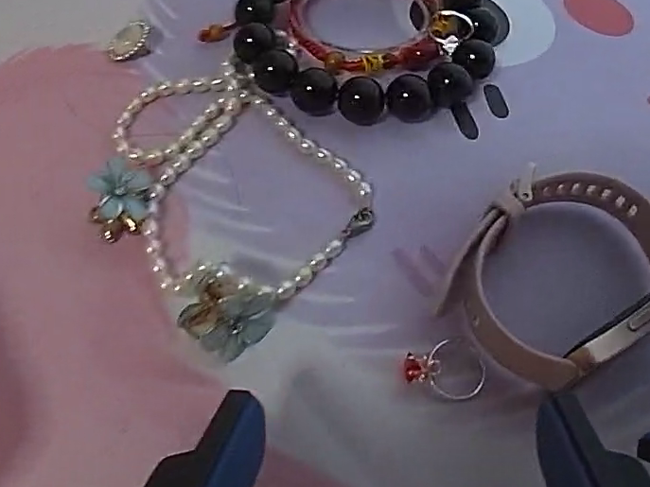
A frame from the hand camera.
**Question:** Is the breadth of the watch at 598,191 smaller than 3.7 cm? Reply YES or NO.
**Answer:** NO

